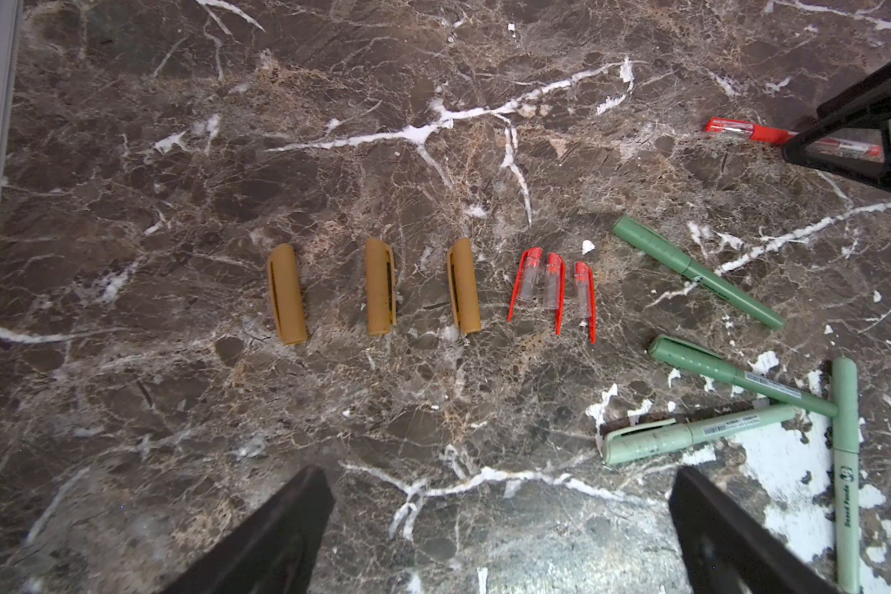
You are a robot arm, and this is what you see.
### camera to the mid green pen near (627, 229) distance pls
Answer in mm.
254

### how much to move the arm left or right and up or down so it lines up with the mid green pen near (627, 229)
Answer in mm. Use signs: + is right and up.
(95, 3)

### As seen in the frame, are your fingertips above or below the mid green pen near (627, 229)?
below

